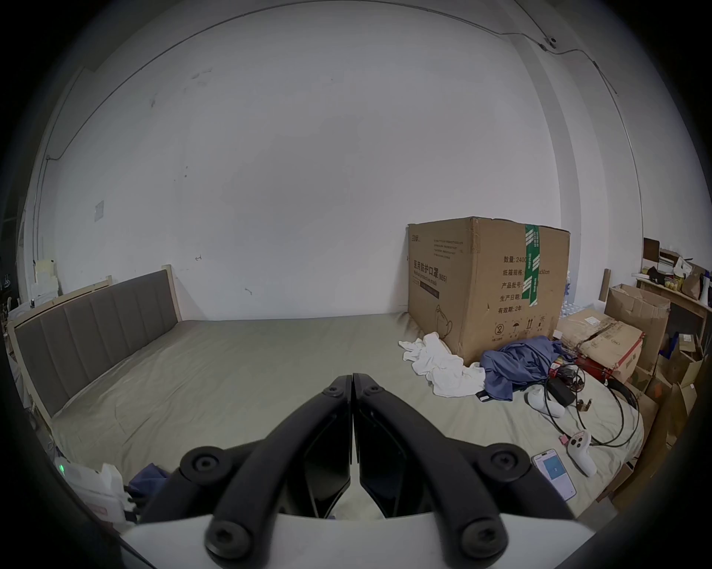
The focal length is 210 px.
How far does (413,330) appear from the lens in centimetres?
94.9

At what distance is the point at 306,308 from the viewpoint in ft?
3.843

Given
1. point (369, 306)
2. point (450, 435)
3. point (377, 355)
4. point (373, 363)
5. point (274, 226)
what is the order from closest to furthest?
1. point (450, 435)
2. point (373, 363)
3. point (377, 355)
4. point (274, 226)
5. point (369, 306)

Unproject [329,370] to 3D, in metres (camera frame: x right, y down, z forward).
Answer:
(-0.091, 0.289, 0.675)

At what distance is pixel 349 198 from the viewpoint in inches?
41.56

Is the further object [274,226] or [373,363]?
[274,226]

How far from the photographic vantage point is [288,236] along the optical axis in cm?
107.9

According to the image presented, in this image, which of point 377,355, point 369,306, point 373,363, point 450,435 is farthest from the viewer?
point 369,306

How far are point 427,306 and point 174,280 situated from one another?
1548 millimetres

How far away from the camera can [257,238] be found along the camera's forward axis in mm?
1066

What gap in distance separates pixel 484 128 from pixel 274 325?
1.785 m

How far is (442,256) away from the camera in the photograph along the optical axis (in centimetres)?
73.2

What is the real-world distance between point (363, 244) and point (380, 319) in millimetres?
409

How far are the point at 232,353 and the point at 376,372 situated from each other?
590mm

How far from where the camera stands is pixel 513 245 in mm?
529

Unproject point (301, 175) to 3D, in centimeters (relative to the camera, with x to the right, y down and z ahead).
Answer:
(-29.3, -58.5, 100.8)

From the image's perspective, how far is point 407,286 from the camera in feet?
3.894

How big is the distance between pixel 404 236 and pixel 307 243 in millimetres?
531

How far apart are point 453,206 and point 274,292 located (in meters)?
1.149

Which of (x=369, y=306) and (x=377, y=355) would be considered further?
(x=369, y=306)

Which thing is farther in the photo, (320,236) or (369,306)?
(369,306)

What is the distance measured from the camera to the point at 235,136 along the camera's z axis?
0.910m

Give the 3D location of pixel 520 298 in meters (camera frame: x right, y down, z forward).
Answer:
(0.555, 0.045, 0.571)
